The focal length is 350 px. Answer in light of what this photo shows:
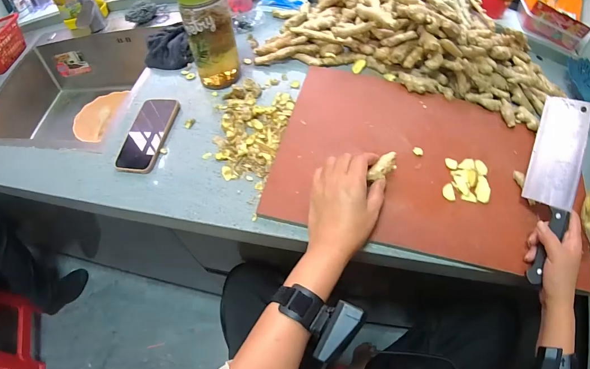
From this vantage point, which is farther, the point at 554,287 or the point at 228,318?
the point at 228,318

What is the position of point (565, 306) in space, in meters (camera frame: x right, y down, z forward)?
(0.342, 0.140, 0.313)

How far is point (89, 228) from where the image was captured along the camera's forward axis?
4.183 feet

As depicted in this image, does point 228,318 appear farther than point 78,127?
No

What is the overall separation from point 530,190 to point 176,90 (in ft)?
2.024

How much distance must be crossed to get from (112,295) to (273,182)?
3.517 ft

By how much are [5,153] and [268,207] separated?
1.975ft

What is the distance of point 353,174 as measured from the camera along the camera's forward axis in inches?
15.95

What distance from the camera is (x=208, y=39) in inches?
19.46

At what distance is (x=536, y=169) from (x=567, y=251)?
0.444 feet

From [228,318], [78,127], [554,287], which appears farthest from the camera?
[78,127]

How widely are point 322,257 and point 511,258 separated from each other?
263mm

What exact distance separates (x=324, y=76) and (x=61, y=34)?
0.852 metres

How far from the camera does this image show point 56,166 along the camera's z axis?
52.9cm

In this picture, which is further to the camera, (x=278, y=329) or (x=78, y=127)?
(x=78, y=127)

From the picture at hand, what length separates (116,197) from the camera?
48.6cm

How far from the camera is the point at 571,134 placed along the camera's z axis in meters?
0.374

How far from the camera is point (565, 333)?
11.86 inches

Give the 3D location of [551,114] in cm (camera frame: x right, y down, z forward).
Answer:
(38.4, -12.0, 40.7)

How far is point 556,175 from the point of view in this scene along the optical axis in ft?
1.265

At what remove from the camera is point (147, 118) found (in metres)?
0.545

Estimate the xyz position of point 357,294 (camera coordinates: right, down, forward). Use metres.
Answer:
(0.227, 0.391, 1.181)

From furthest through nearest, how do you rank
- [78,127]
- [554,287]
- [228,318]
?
[78,127] > [228,318] > [554,287]
